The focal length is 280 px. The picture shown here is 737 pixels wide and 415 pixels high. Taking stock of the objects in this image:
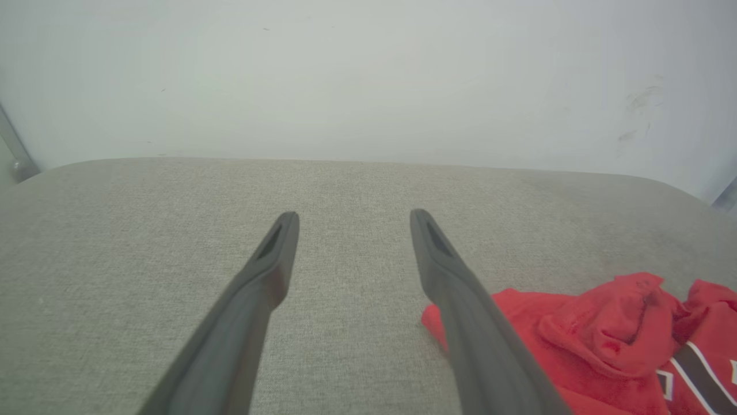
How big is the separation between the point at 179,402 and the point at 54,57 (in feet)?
2.473

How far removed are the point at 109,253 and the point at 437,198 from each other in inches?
13.30

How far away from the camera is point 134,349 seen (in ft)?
0.582

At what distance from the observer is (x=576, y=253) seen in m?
0.288

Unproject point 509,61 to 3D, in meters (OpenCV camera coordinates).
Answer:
(0.290, -0.277, 0.561)

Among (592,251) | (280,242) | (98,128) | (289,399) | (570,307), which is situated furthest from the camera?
(98,128)

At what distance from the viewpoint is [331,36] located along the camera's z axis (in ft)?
1.675

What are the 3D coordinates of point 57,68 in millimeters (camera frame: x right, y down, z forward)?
(-579, -244, 493)

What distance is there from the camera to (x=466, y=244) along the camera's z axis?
0.934 ft

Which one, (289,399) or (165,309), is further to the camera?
(165,309)

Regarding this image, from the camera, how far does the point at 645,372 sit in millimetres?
155

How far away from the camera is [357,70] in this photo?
546 millimetres

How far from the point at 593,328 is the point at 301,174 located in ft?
1.115

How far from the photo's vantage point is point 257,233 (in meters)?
0.271

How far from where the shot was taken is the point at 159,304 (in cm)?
20.3

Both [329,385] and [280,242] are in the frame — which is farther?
[329,385]

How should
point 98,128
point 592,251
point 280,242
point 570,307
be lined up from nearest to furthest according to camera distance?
point 280,242 → point 570,307 → point 592,251 → point 98,128

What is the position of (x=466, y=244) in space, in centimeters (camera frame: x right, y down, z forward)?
(10.2, 4.7, 28.5)

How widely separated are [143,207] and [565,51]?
0.765 metres

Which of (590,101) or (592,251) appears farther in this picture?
(590,101)

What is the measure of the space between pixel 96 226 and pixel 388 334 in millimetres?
295

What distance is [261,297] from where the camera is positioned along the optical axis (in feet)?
0.243

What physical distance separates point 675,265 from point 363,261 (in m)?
0.347
